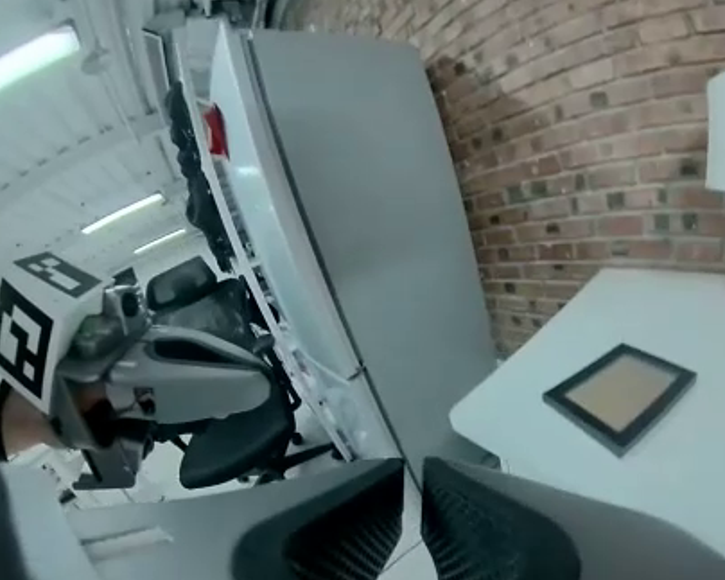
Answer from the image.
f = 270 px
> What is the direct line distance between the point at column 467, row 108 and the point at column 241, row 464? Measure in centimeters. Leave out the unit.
140.0
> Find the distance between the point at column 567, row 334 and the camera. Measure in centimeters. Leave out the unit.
34.6
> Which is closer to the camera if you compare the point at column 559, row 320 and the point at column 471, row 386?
point at column 559, row 320
